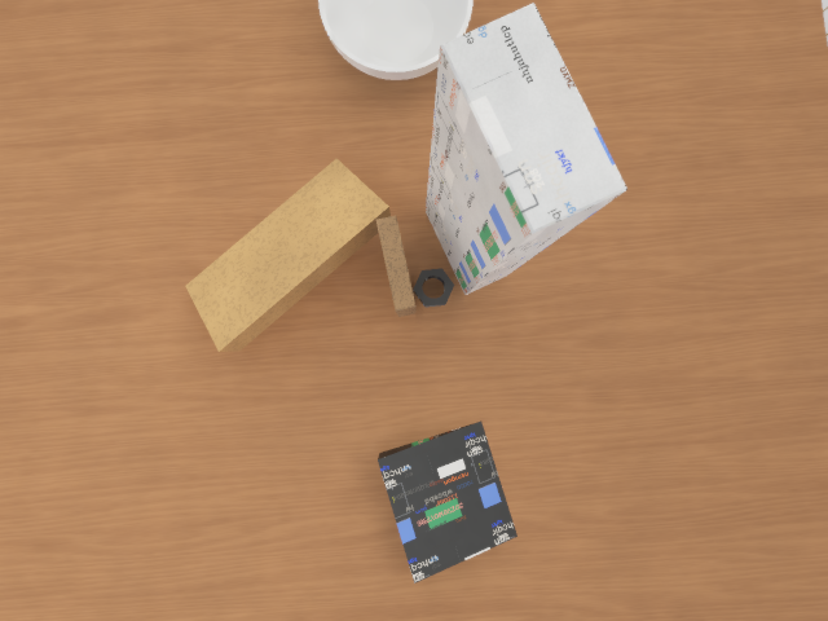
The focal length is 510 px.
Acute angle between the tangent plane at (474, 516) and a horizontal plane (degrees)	16
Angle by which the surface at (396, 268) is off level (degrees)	0
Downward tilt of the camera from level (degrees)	86
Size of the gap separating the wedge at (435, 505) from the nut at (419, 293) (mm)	88
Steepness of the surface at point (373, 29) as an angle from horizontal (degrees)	0
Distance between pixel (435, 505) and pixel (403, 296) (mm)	153
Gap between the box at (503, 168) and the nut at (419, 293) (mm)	5
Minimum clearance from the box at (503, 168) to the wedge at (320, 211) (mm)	26
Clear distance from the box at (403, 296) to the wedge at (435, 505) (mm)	89
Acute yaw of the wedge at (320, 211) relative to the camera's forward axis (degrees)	49
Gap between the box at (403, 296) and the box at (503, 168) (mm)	26
